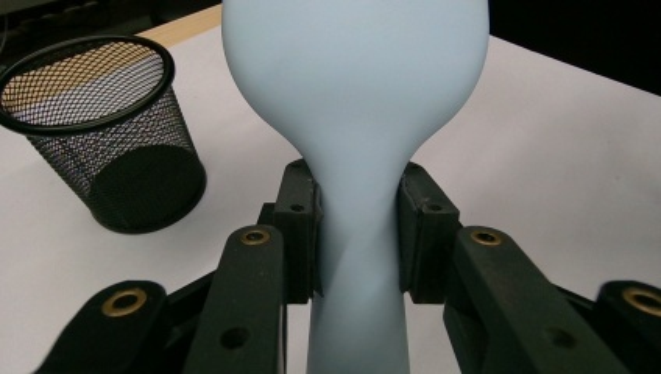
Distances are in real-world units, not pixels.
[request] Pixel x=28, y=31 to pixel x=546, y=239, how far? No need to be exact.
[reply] 213 cm.
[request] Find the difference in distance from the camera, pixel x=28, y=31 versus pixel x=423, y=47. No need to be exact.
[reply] 144 cm.
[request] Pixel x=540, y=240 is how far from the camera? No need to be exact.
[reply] 24 cm.
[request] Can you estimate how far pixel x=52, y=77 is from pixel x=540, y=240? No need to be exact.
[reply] 34 cm.
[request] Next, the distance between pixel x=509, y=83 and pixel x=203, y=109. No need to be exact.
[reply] 32 cm.
